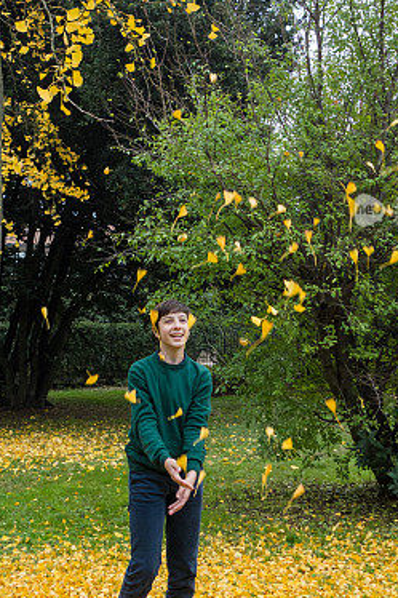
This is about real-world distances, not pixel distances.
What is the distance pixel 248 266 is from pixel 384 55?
84.4 inches

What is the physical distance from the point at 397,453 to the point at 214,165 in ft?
9.81

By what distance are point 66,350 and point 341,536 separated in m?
14.3

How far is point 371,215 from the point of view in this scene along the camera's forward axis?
21.8 ft

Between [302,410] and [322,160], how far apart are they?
220 cm

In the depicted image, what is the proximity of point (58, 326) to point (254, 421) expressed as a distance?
8.39 meters

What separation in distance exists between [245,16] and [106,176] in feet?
10.8

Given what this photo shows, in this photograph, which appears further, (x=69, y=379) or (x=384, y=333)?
(x=69, y=379)

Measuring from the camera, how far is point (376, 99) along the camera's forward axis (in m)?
6.62

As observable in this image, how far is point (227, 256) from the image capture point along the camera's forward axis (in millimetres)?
6666

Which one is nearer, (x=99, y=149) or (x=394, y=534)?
(x=394, y=534)

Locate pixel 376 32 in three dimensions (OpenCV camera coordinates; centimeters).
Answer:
(152, -228, 672)

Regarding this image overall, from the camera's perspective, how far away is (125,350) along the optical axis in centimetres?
2086

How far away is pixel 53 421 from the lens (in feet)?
46.8

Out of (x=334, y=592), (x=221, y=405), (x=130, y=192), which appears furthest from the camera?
(x=221, y=405)

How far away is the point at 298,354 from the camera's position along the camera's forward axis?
23.3 feet

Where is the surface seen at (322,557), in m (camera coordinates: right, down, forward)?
(0.88, 1.84, 6.06)

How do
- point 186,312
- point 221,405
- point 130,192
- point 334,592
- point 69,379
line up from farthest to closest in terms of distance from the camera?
point 69,379 > point 221,405 > point 130,192 > point 334,592 > point 186,312

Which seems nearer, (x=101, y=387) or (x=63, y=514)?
(x=63, y=514)

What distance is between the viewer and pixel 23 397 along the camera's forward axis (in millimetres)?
15446

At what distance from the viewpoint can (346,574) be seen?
5534 mm

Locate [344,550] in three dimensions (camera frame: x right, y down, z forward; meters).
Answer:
(1.07, 1.84, 6.22)

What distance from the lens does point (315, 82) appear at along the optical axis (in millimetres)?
6847
